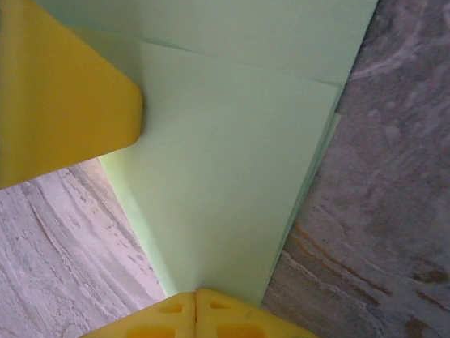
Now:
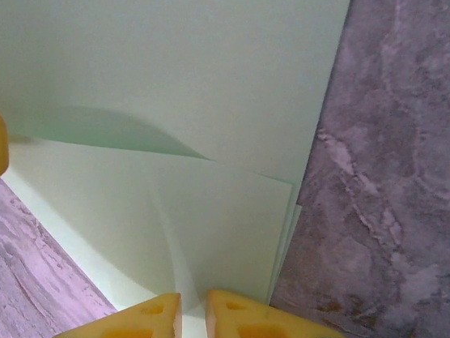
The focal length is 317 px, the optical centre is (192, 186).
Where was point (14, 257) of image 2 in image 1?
[32, 185]
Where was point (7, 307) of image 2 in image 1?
[20, 239]
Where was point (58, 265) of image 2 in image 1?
[81, 197]
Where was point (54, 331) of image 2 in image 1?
[69, 271]
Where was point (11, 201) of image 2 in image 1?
hidden
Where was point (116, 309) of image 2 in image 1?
[144, 252]
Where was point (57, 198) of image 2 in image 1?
hidden
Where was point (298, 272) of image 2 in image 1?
[391, 229]
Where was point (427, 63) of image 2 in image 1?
out of view
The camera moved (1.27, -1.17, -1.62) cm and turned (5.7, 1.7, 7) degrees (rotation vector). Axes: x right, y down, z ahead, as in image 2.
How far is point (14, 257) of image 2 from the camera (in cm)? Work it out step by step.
In image 1: (32, 185)
Lens distortion: small
With the camera's turn undone = (32, 185) rotated by (-5.7, -1.7, -7) degrees = (22, 237)
Parallax in y = 237 - 257 = -20 px
Pixels from centre = 237 - 186 = 51 px
Depth = (focal length * move down - pixels from centre * move ahead) / parallax = (317 * (-1.17) - 51 * (-1.62)) / (-20) = (-370.89 - (-82.62)) / (-20) = -288.27 / (-20) = 14.4 cm
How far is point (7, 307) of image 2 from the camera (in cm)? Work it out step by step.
In image 1: (20, 239)
Lens distortion: small
With the camera's turn undone = (20, 239) rotated by (-5.7, -1.7, -7) degrees = (13, 295)
Parallax in y = 295 - 307 = -12 px
Pixels from centre = 295 - 186 = 109 px
Depth = (focal length * move down - pixels from centre * move ahead) / parallax = (317 * (-1.17) - 109 * (-1.62)) / (-12) = (-370.89 - (-176.58)) / (-12) = -194.31 / (-12) = 16.2 cm
